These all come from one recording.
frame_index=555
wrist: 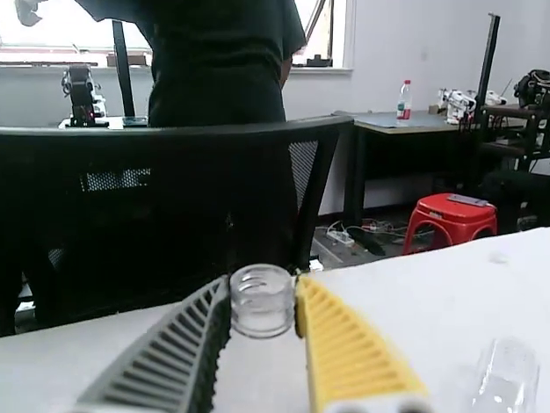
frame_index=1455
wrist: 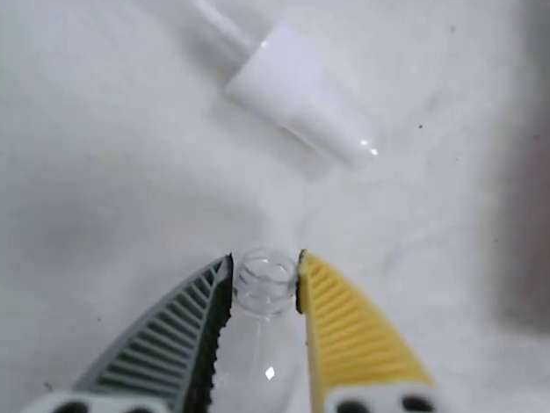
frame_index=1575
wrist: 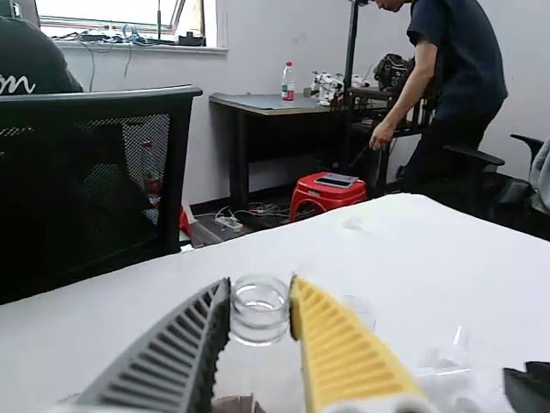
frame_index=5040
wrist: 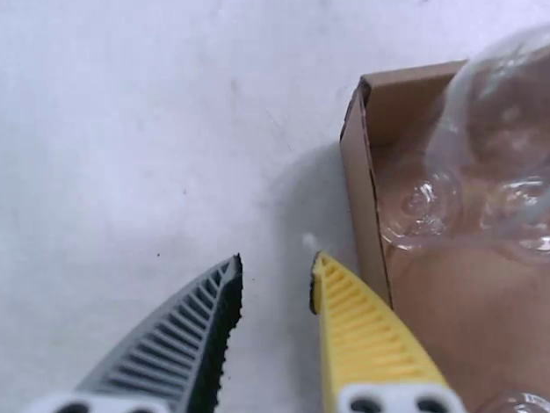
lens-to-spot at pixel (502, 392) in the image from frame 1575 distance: 0.28 metres
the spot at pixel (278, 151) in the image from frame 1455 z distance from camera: 0.12 metres
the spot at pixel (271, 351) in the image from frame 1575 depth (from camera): 0.29 metres
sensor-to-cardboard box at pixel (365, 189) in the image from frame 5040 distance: 0.12 metres
